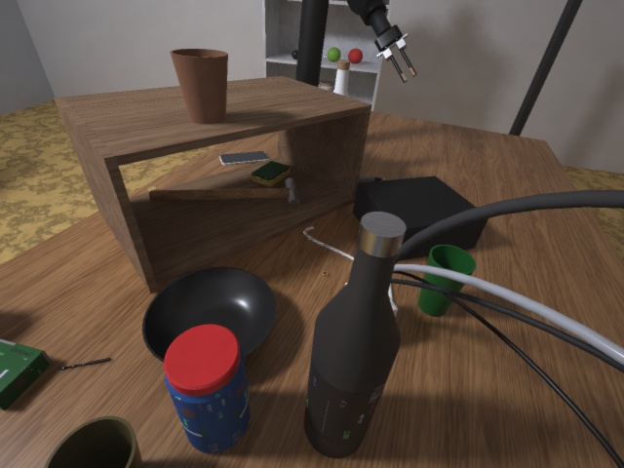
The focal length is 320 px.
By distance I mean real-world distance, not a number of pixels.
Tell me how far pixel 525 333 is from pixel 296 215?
0.485 metres

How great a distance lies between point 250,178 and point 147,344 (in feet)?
1.776

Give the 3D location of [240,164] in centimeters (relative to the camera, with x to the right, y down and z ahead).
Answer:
(-21.7, -21.2, 95.9)

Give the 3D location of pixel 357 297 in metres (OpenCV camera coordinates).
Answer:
(0.034, 0.048, 0.237)

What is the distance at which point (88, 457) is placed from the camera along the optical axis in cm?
30.8

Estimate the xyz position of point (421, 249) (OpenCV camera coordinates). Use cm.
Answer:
(22.4, 3.1, 64.4)

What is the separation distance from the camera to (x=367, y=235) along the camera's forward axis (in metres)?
0.206

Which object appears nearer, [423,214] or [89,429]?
[89,429]

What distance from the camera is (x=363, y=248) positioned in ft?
0.699

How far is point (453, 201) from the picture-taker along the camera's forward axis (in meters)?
0.690

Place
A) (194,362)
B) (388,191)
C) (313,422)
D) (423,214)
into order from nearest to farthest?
1. (194,362)
2. (313,422)
3. (423,214)
4. (388,191)

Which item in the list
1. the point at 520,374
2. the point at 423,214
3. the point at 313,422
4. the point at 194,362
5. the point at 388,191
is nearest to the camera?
the point at 194,362

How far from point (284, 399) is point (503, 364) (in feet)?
1.079

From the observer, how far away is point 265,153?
101.8cm

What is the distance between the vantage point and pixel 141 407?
391 millimetres

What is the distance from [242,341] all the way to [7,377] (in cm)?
27.9

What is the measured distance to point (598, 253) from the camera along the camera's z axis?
71.2 cm

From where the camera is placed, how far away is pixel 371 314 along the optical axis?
0.783 ft

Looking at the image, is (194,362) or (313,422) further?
(313,422)

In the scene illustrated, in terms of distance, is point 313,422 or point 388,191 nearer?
point 313,422

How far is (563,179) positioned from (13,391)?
1.390m

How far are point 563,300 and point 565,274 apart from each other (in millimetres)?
91

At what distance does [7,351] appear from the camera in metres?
0.408
